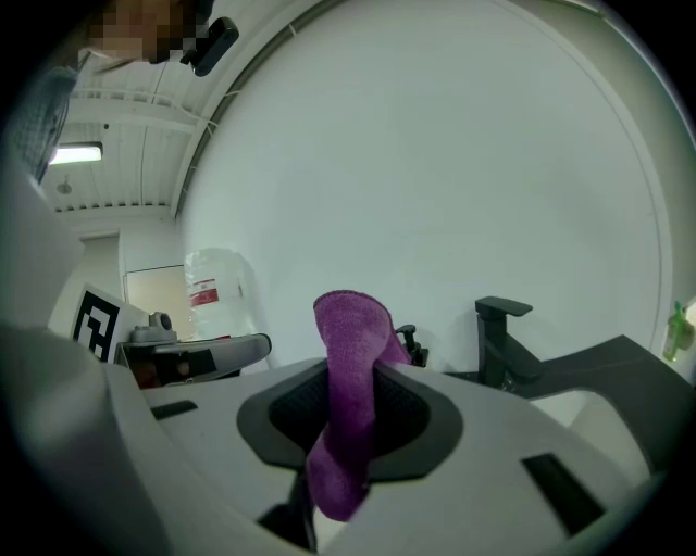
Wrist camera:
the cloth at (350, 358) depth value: 87 millimeters.
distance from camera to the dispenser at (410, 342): 325 millimeters.
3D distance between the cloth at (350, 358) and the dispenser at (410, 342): 286 millimeters.
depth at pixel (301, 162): 473 millimeters.
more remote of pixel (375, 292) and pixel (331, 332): Pixel (375, 292).
